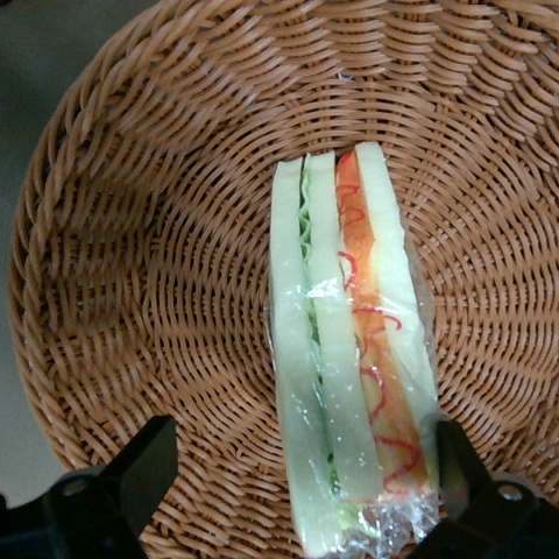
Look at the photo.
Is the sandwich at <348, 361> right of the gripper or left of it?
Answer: right
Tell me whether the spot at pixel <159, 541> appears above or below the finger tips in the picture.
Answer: below
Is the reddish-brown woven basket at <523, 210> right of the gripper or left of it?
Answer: right
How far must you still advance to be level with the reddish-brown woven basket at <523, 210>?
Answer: roughly 6.5 centimetres
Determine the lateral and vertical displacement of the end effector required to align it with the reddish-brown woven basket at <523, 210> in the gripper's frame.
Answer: 10.0 centimetres to the right, 7.9 centimetres up
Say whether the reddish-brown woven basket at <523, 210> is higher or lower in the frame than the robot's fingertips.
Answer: higher
